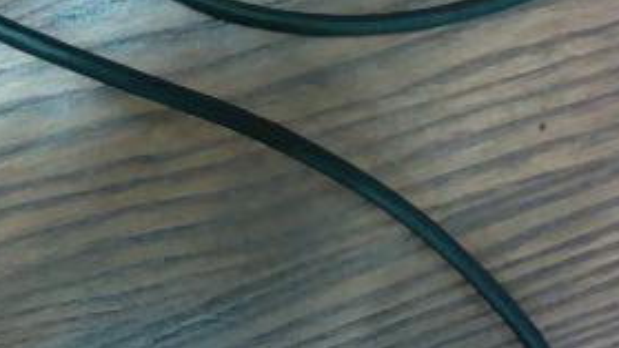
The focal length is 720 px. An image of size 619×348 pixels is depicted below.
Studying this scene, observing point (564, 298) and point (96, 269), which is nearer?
point (96, 269)

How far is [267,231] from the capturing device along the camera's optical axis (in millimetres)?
172

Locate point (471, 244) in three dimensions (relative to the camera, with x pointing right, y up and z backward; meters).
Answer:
(0.037, -0.016, -0.182)

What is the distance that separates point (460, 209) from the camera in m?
0.180

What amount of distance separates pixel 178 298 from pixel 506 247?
0.078 metres

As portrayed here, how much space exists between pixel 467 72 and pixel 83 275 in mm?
101

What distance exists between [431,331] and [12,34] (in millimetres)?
120

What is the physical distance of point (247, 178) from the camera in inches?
6.64

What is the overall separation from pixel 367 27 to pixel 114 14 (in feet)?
0.188

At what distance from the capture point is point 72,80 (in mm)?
157

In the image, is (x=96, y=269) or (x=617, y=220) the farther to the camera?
(x=617, y=220)

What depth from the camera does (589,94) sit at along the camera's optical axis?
0.181 metres

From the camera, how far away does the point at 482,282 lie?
0.177 m

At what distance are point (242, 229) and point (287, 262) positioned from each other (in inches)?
0.52

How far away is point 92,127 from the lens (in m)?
0.160

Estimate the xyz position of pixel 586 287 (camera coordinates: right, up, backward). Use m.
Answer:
(0.064, -0.026, -0.189)

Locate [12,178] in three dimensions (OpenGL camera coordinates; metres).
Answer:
(-0.069, -0.001, -0.158)

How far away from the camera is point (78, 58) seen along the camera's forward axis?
0.414 feet

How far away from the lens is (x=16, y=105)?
0.156 m

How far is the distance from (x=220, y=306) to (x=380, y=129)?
5.6 cm

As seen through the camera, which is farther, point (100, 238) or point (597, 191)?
point (597, 191)
